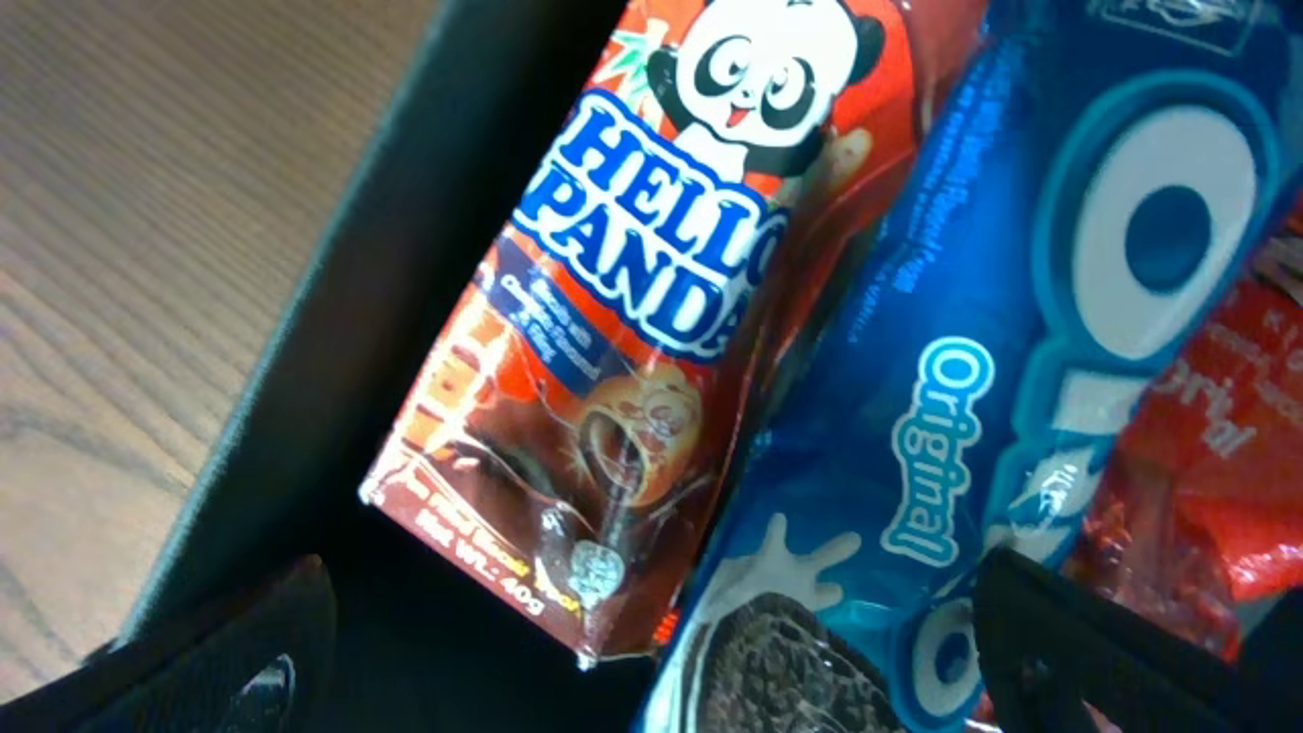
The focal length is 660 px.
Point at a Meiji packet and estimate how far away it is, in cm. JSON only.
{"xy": [754, 104], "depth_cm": 9.8}
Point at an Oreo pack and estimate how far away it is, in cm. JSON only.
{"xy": [1102, 186], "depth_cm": 7.6}
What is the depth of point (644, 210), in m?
0.105
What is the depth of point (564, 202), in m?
0.109
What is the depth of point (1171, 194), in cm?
7.5
